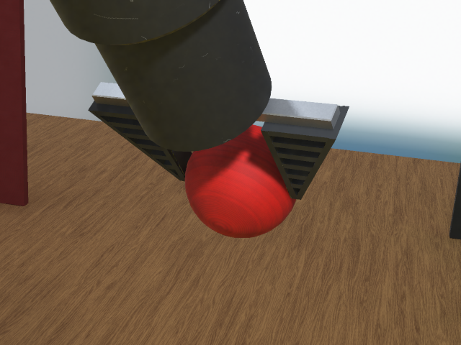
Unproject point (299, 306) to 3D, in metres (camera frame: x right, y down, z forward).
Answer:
(0.226, 0.442, 2.501)

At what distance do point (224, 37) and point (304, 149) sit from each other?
0.064 metres

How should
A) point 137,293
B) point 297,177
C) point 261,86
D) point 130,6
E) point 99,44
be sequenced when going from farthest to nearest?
point 137,293, point 297,177, point 261,86, point 99,44, point 130,6

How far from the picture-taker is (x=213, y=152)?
0.356 meters

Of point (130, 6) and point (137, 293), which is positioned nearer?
point (130, 6)

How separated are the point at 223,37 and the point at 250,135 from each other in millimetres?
84

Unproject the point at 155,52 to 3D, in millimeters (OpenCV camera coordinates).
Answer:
(-27, -43, 274)

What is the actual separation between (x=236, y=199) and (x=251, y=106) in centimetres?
5.6

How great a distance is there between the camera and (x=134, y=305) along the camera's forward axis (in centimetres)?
244.2

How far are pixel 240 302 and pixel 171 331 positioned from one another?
0.993ft

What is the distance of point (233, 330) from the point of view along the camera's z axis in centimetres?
232.4

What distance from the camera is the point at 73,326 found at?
7.515 feet

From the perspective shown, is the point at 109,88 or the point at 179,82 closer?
the point at 179,82

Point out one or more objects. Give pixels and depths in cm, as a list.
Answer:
- ball (238, 187): 34.8 cm

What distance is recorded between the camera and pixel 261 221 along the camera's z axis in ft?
1.170

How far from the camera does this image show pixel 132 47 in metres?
0.273

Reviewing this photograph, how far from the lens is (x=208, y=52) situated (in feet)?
0.920

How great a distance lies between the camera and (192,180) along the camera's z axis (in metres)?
0.361
